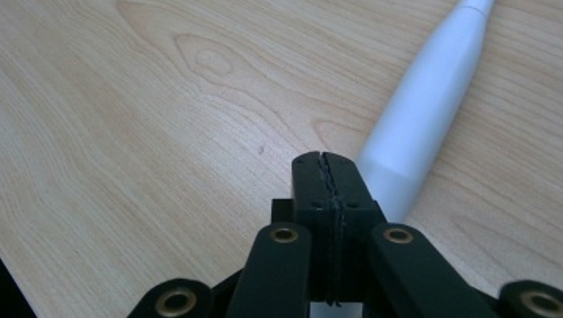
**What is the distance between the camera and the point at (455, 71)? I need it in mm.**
The camera is 136 mm from the point at (455, 71).

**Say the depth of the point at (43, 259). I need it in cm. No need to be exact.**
The depth is 15 cm.

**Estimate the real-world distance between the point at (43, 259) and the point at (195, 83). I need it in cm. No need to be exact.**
About 10 cm.

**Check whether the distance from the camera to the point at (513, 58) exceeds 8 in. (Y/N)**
N

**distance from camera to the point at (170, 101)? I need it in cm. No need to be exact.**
Somewhere near 17 cm.

